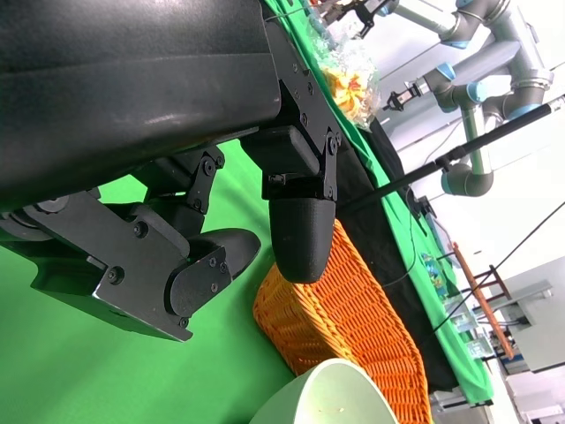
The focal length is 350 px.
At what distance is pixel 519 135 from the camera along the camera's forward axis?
1.827 metres

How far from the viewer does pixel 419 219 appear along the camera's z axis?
1376 millimetres

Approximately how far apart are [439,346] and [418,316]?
10.7 centimetres

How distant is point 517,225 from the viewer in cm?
192.2

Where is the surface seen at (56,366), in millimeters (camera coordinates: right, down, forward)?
(-134, 88, 196)

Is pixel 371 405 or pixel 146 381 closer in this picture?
pixel 146 381

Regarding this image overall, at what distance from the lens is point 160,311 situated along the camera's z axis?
0.301 feet

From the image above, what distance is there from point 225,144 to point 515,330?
4.772 ft

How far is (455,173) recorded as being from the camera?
1.526 metres

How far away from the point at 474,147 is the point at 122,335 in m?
0.819

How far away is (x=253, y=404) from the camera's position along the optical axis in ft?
1.017

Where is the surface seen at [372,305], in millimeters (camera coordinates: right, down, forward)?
(117, 128, 480)

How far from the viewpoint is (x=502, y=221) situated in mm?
1945

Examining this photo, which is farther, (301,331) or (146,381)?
(301,331)

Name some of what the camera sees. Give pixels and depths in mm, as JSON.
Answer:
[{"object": "basket", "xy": [353, 309], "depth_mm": 481}]

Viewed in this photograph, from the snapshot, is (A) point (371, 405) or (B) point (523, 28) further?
(B) point (523, 28)

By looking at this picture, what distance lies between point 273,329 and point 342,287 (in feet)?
0.496

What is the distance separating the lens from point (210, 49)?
0.235 feet
